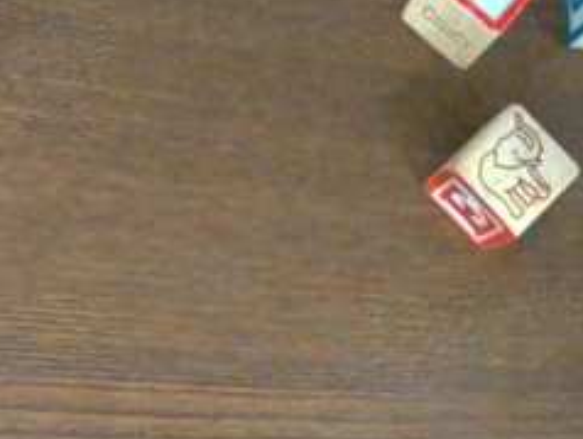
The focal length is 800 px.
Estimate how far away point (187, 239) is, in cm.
25.9
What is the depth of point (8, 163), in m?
0.256
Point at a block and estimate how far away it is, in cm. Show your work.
Position in the image: (508, 170)
Opposite edges: (457, 225), (547, 134)
Apparent size = √((547 − 457)² + (225 − 134)²) = 128 px
True size ≈ 4.0 cm
Depth = focal length × true size / apparent size = 800 × 4.0 / 128 = 25.0 cm
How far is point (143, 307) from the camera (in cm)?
25.4
